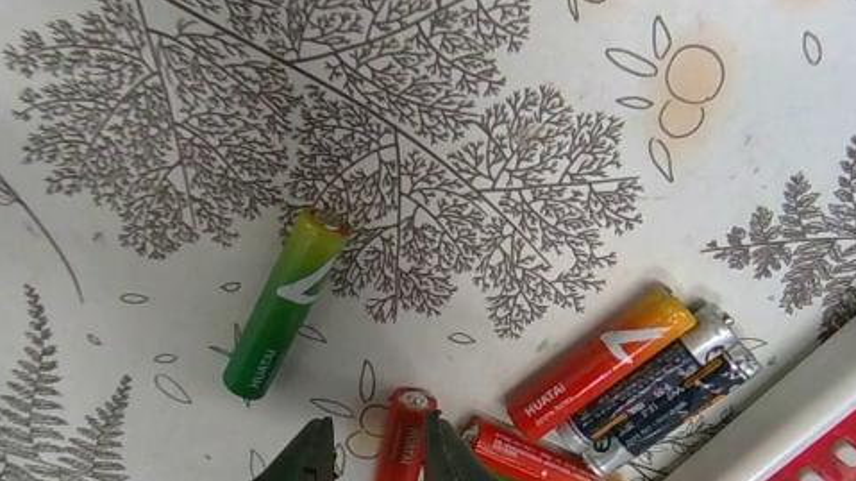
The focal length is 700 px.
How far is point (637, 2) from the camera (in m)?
0.120
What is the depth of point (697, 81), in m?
0.126
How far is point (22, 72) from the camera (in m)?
0.127
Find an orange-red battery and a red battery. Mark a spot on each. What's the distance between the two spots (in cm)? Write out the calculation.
Orange-red battery: pixel (569, 383), depth ≈ 14.9 cm
Red battery: pixel (556, 472), depth ≈ 16.0 cm
Gap across the image ≈ 2.1 cm
Depth gap = 16.0 - 14.9 = 1.1 cm
Straight-line distance = √(gap across the image² + depth gap²) = √(2.1² + 1.1²) = 2.4 cm
